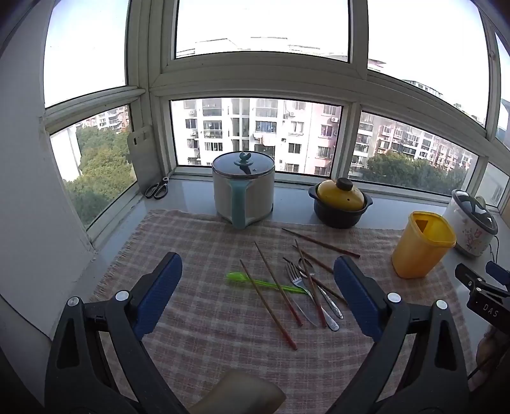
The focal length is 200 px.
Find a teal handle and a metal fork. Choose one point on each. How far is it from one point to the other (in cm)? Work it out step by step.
Teal handle: pixel (238, 186), depth ≈ 43.7 cm
Metal fork: pixel (293, 272), depth ≈ 40.0 cm
Offset across the image ≈ 22.2 cm
Depth offset = 43.7 - 40.0 = 3.7 cm
Straight-line distance = √(offset across the image² + depth offset²) = √(22.2² + 3.7²) = 22.5 cm
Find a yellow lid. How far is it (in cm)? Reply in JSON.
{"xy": [340, 194], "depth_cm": 49.2}
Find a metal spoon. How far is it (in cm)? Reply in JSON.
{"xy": [331, 303], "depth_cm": 33.3}
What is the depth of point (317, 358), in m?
0.24
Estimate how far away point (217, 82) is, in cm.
53.0
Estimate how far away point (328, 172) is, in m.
0.72
